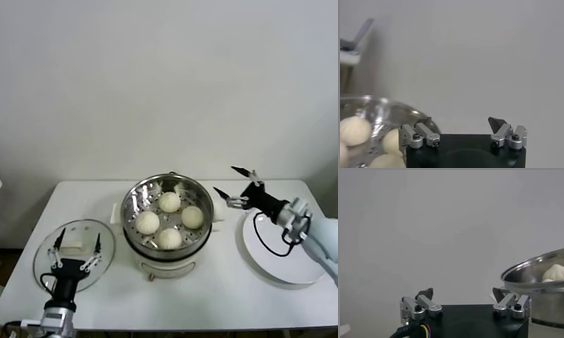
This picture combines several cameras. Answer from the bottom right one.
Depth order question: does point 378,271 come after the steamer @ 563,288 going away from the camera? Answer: yes
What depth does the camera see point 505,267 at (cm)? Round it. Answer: Somewhere near 64 cm.
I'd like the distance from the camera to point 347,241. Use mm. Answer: 675 mm.
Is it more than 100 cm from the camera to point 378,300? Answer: no
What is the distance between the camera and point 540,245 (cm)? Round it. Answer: Roughly 63 cm.
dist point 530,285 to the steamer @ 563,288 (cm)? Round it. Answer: Estimated: 5 cm.
